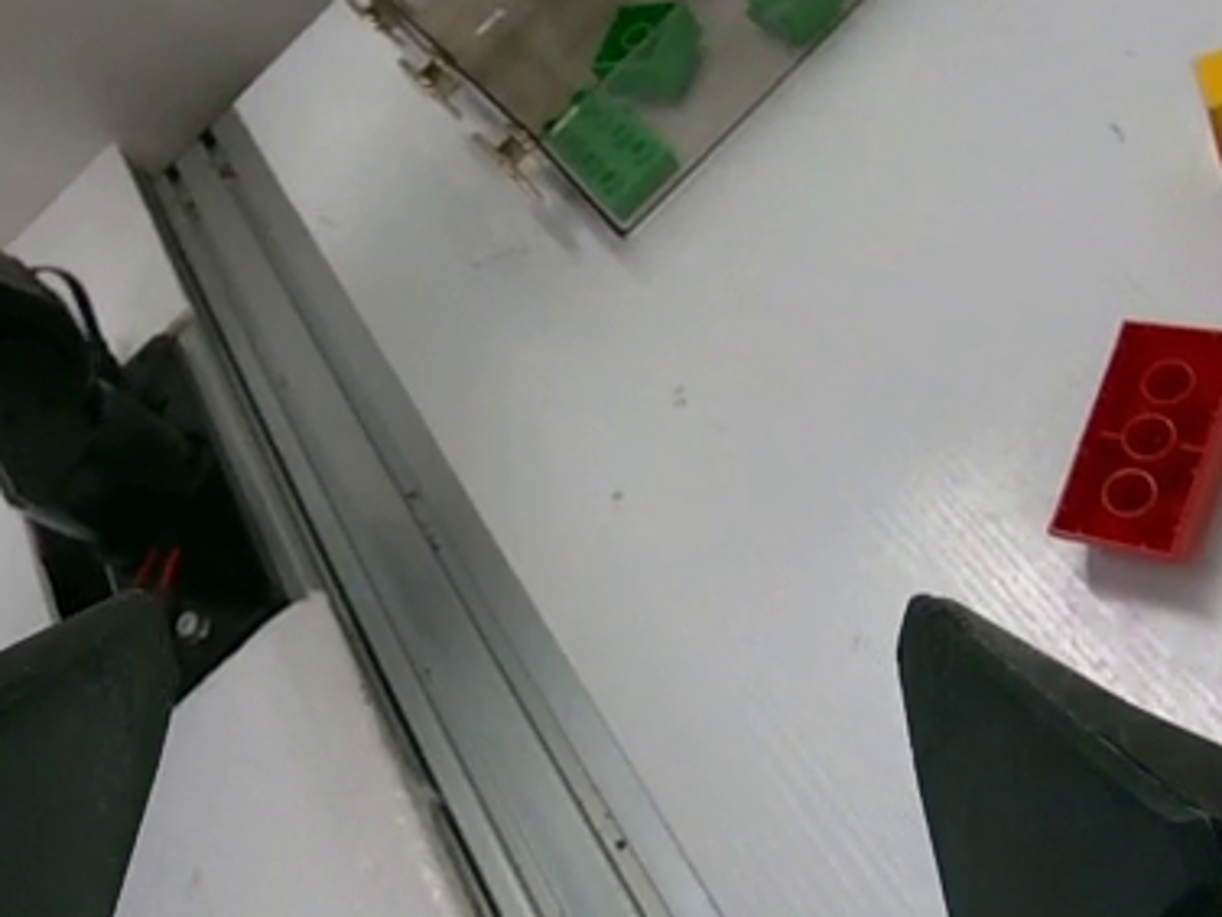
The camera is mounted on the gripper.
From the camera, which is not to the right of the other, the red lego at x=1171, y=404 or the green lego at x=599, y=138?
The green lego
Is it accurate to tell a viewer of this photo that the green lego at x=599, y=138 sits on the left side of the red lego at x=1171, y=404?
Yes
